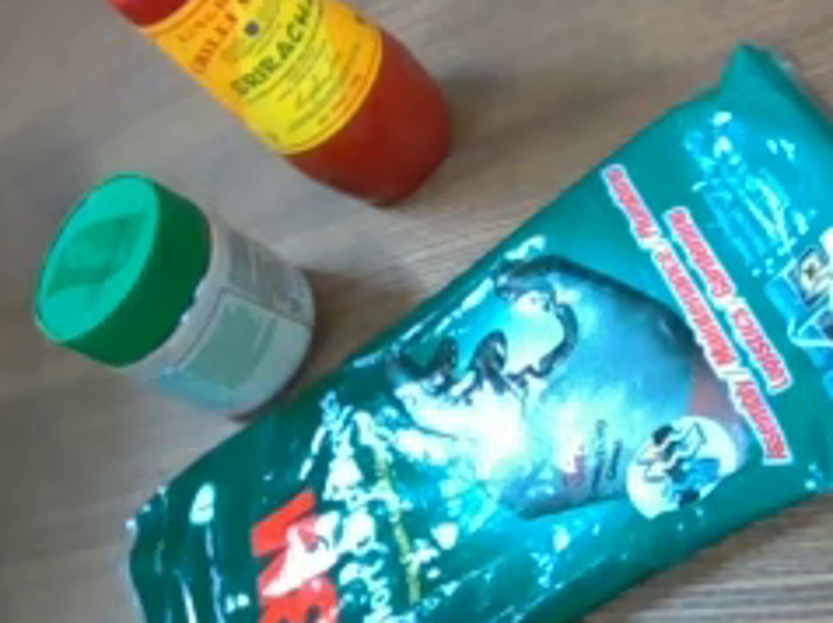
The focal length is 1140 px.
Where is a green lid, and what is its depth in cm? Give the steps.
Location: (127, 260)
Endpoints: (83, 351), (162, 192)
Size in pixels = √((162 - 83)² + (351 - 192)²) = 178 px
Real size ≈ 6.0 cm
Depth = focal length · real size / size in pixels = 1140 · 6.0 / 178 = 38.4 cm
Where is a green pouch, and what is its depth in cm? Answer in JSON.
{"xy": [701, 337], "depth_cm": 32.1}
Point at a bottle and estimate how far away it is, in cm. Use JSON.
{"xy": [313, 75], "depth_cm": 38.6}
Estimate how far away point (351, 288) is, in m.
0.44
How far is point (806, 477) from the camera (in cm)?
28.9
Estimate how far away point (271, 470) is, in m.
0.40
